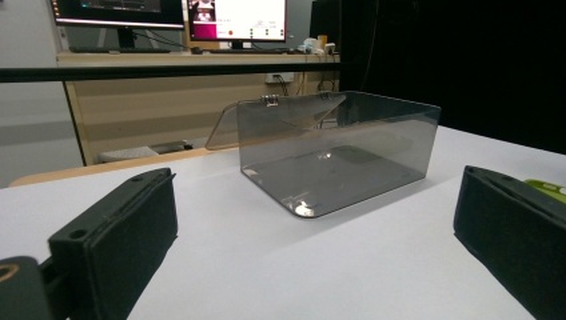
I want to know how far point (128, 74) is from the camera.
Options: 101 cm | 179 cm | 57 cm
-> 101 cm
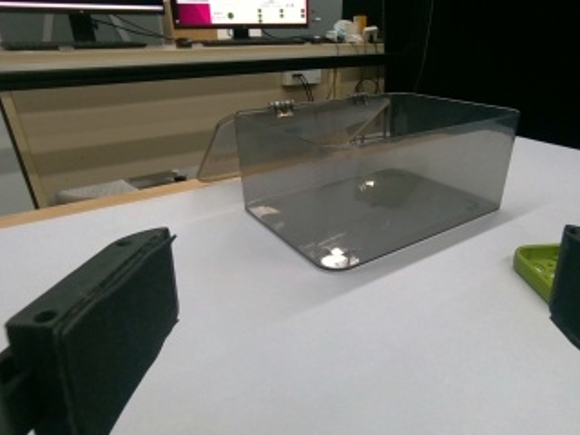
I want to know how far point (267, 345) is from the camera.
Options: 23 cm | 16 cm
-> 23 cm
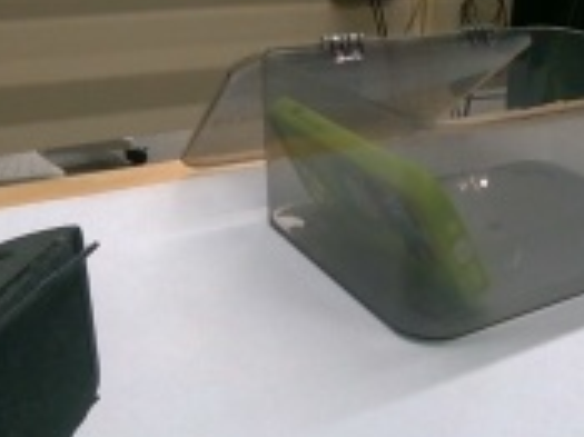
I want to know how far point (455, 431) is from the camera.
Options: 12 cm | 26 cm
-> 26 cm
